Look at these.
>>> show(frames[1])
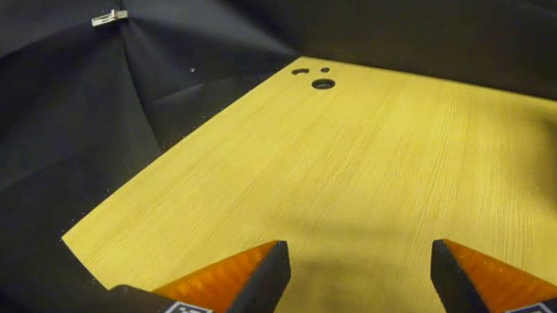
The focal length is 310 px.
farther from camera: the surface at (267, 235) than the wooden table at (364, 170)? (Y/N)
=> N
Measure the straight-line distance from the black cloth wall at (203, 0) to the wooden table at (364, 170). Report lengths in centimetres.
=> 66.8 cm
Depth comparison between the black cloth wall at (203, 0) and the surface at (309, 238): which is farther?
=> the black cloth wall at (203, 0)
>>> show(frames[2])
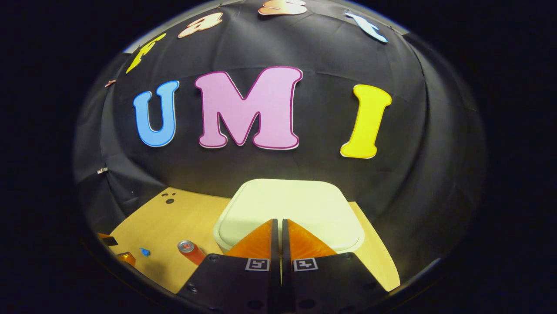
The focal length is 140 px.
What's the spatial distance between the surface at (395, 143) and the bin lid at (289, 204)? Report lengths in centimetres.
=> 50.4 cm
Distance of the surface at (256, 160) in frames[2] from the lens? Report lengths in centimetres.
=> 48.1 cm
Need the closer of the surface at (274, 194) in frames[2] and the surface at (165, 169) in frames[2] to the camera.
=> the surface at (274, 194) in frames[2]
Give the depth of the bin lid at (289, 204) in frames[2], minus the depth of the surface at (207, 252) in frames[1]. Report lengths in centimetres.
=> -13.4 cm
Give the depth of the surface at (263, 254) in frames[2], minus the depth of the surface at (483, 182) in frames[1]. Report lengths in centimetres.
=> -27.9 cm
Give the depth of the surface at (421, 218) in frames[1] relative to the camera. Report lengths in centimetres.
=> 34.5 cm
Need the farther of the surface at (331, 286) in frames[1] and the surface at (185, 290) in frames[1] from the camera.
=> the surface at (331, 286) in frames[1]
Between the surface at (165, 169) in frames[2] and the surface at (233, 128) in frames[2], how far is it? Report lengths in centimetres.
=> 49.5 cm
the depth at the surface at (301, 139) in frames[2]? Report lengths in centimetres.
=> 43.0 cm
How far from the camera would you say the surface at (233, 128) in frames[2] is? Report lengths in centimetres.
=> 42.1 cm
